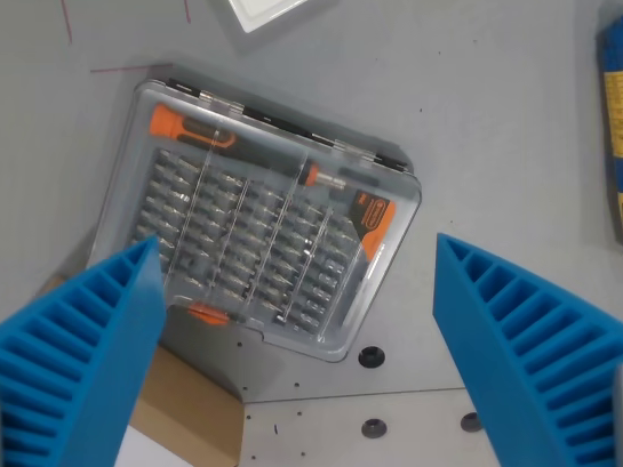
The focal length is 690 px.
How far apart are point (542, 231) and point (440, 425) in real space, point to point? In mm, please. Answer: 159 millimetres
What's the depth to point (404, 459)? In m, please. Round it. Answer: 0.51 metres
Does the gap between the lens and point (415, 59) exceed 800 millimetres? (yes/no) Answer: no
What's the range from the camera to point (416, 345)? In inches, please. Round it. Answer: 18 inches
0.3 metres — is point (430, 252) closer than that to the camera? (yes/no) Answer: no
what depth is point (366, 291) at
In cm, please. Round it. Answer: 42 centimetres
